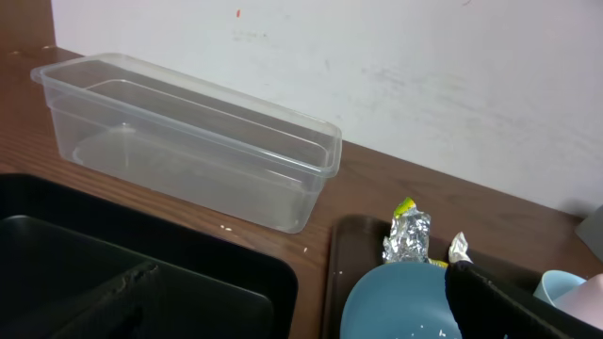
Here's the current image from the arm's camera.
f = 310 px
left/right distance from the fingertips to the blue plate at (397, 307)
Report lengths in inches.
3.4 right
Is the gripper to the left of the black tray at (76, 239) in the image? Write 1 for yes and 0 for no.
0
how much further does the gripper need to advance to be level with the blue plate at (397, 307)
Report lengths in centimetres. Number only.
12.9
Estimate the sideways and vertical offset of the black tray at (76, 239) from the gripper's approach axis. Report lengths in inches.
7.9 left; 3.9 down
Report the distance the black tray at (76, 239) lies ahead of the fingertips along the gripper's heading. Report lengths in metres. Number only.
0.142
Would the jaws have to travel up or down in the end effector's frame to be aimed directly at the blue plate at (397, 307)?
down
